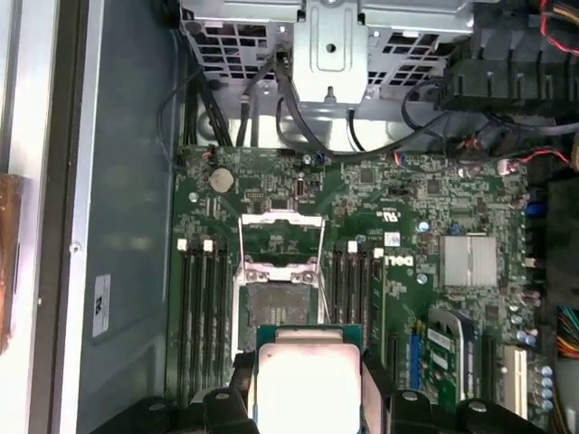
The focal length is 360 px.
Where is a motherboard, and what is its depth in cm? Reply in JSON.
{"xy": [404, 249], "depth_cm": 30.5}
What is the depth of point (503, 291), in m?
0.304
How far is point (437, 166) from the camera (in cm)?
31.0
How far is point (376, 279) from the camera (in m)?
0.285
